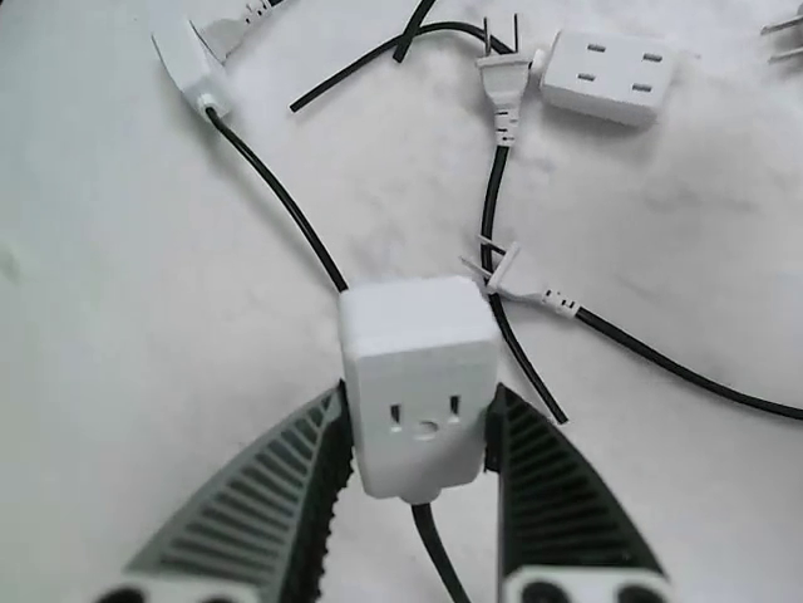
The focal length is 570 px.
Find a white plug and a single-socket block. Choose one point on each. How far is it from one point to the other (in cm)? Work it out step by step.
White plug: at (522, 283), depth ≈ 23.7 cm
Single-socket block: at (418, 347), depth ≈ 10.9 cm
Gap across the image ≈ 5.2 cm
Depth gap = 23.7 - 10.9 = 12.8 cm
Total distance = sqrt(gap across the image^2 + depth gap^2) = sqrt(5.2^2 + 12.8^2) = 13.8 cm
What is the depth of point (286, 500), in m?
0.09
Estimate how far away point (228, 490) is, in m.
0.09
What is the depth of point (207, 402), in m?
0.28
